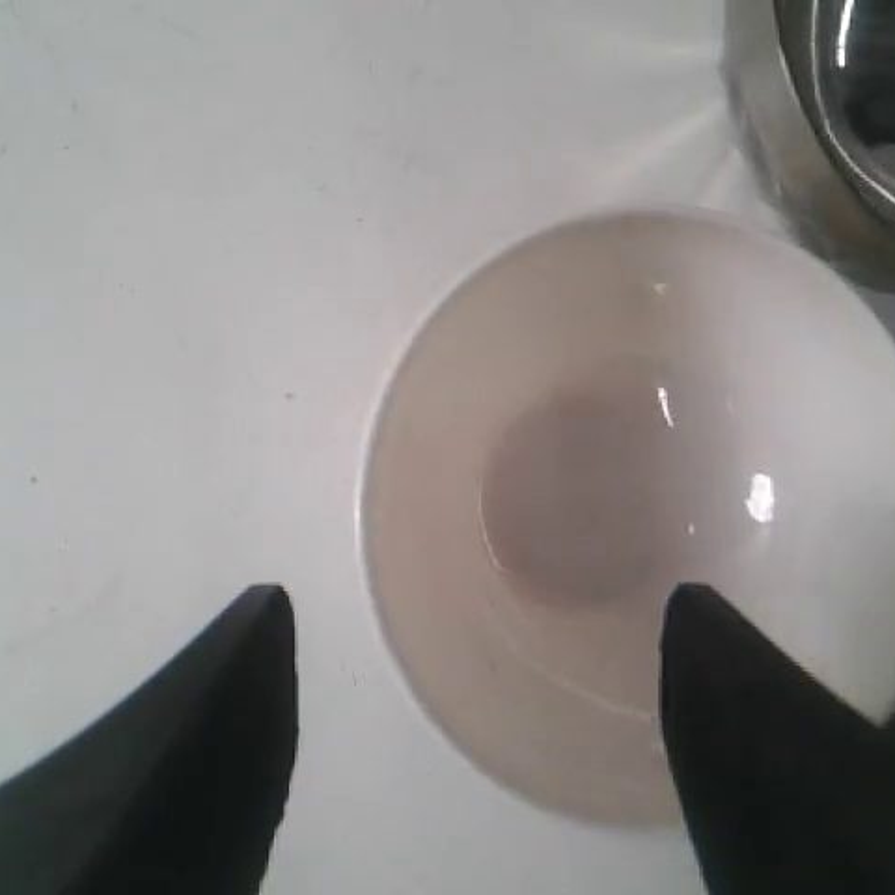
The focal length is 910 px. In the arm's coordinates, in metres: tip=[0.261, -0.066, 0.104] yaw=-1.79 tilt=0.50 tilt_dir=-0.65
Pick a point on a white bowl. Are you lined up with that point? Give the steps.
White bowl: pixel (655, 401)
Spot straight below the gripper: (391, 586)
Offset right in the picture ~ 0.063 m
Offset up in the picture ~ 0.043 m
Picture right, in the arm's axes = (cos(yaw), sin(yaw)) = (cos(-1.79), sin(-1.79)) = (-0.217, -0.976)
Picture up, in the arm's axes = (-sin(yaw), cos(yaw)) = (0.976, -0.217)
Move = offset right * picture right + offset up * picture up = 0.063 * (-0.217, -0.976) + 0.043 * (0.976, -0.217) = (0.028, -0.071) m
Goal = tip + move = (0.261, -0.066) + (0.028, -0.071) = (0.289, -0.137) m
Length of the move = sqrt(0.028**2 + (-0.071)**2) = 0.076 m
Lined up (within 0.02 m)? 0.076 >= 0.02, so no
